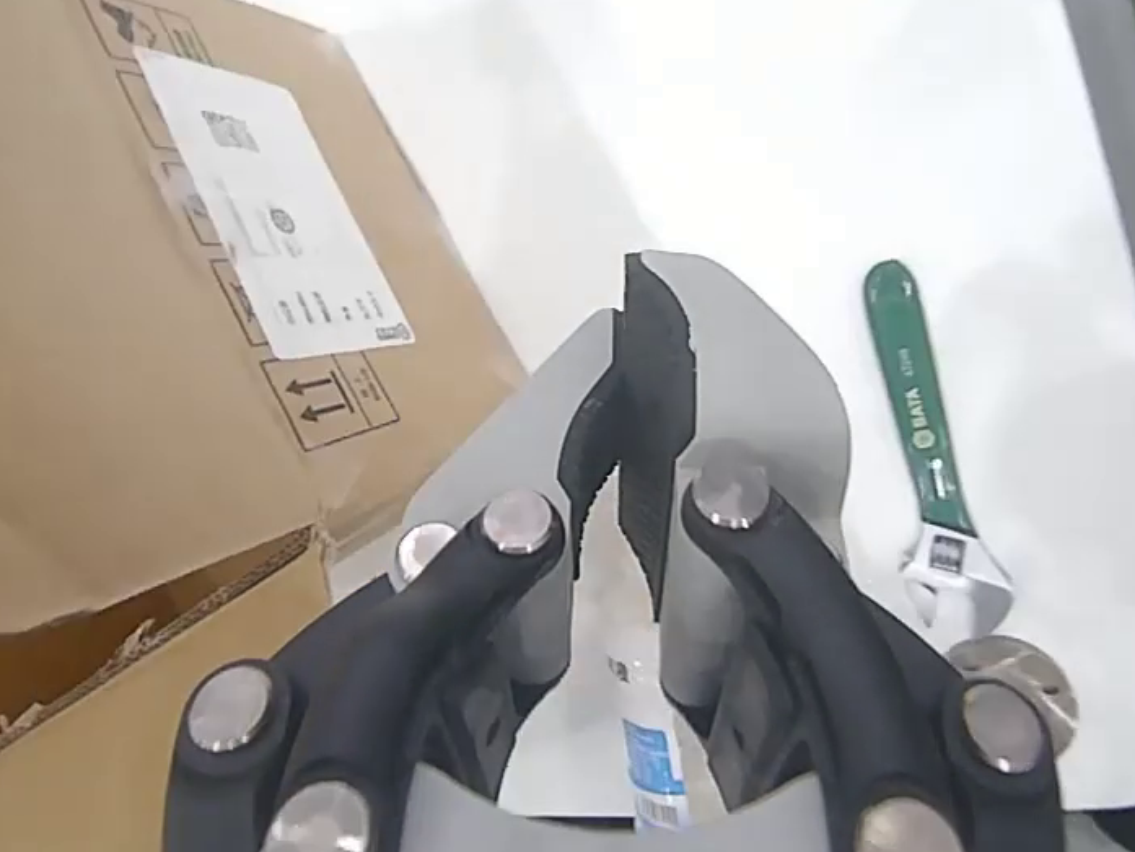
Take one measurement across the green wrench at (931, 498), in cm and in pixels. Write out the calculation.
Real size ≈ 15.4 cm
Edges: (863, 283), (974, 635)
Apparent size = √((974 - 863)² + (635 - 283)²) = 369 px
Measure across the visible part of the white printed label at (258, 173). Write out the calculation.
Real size ≈ 12.4 cm
Edges: (203, 64), (347, 351)
Apparent size = √((347 - 203)² + (351 - 64)²) = 321 px
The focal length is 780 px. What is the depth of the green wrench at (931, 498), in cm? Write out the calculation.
Depth = focal length × real size / apparent size = 780 × 15.4 / 369 = 32.6 cm
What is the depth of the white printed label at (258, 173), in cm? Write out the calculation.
Depth = focal length × real size / apparent size = 780 × 12.4 / 321 = 30.1 cm
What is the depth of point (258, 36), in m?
0.337
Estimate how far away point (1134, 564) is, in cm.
29.3
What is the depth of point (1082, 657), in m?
0.303
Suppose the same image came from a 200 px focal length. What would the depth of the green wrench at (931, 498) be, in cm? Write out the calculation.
Depth = focal length × real size / apparent size = 200 × 15.4 / 369 = 8.3 cm
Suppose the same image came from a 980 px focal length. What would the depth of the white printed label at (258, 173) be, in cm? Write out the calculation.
Depth = focal length × real size / apparent size = 980 × 12.4 / 321 = 37.9 cm
